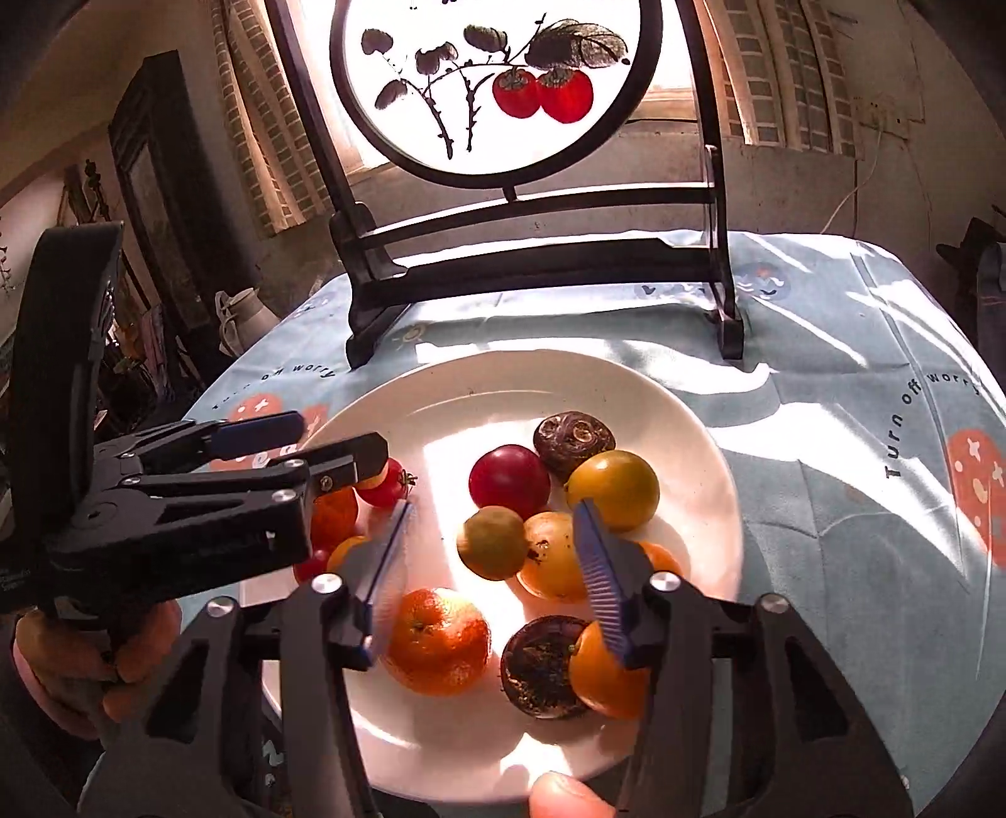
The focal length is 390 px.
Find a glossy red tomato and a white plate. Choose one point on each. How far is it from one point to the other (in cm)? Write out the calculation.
Glossy red tomato: pixel (511, 478), depth ≈ 17.4 cm
White plate: pixel (420, 739), depth ≈ 11.4 cm
Difference across the image ≈ 11.2 cm
Depth difference = 17.4 − 11.4 = 6.0 cm
Total distance = √(difference across the image² + depth difference²) = √(11.2² + 6.0²) = 12.7 cm
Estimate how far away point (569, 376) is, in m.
0.240
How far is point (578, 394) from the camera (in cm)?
23.6
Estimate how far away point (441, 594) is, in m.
0.135
